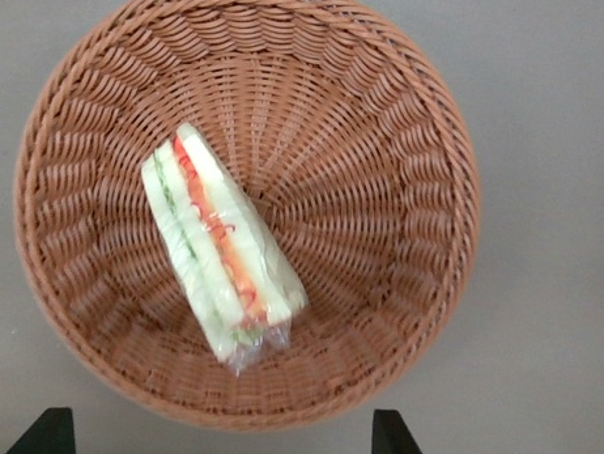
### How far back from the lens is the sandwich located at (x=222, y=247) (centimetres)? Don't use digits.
twenty-eight centimetres

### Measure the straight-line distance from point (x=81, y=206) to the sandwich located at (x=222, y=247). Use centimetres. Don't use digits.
thirteen centimetres

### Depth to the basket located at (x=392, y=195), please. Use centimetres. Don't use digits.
thirty-six centimetres

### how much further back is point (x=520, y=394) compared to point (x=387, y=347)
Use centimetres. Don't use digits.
seven centimetres

